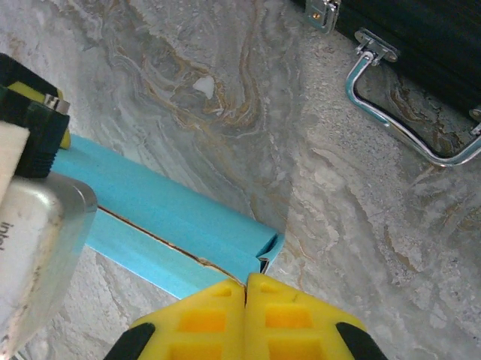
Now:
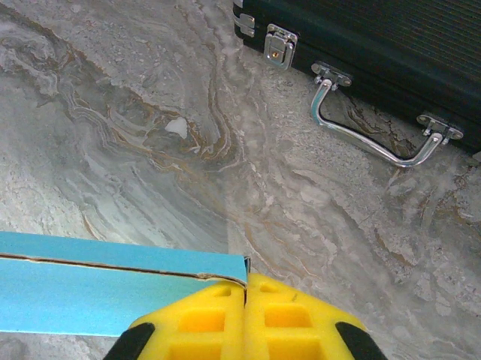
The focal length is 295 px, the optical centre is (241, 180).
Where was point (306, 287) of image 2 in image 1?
[298, 267]
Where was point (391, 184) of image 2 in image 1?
[419, 182]
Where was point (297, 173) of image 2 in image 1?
[315, 152]
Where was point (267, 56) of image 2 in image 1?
[309, 16]
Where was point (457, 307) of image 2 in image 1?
[454, 323]
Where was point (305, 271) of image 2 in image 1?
[301, 251]
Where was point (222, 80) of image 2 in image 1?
[258, 39]
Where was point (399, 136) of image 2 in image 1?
[446, 128]
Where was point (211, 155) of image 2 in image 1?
[232, 120]
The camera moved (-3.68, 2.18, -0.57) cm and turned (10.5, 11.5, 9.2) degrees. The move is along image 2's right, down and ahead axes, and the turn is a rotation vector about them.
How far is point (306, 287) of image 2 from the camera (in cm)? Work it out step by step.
In image 1: (298, 267)
Lens distortion: small
Without the rotation = (298, 267) rotated by (-10.5, -11.5, -9.2) degrees = (258, 321)
Disparity in x = 258 − 306 = -48 px
Pixels from centre = 258 − 241 = 17 px
Depth = (focal length × move right − pixels from centre × move ahead) / disparity = (295 × (-3.68) − 17 × (-0.57)) / (-48) = (-1085.6 − (-9.69)) / (-48) = -1075.91 / (-48) = 22.4 cm
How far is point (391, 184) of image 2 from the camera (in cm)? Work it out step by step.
In image 1: (419, 182)
Lens distortion: small
Without the rotation = (419, 182) rotated by (-10.5, -11.5, -9.2) degrees = (350, 212)
Disparity in x = 350 − 391 = -41 px
Pixels from centre = 350 − 241 = 109 px
Depth = (focal length × move right − pixels from centre × move ahead) / disparity = (295 × (-3.68) − 109 × (-0.57)) / (-41) = (-1085.6 − (-62.13)) / (-41) = -1023.47 / (-41) = 25.0 cm
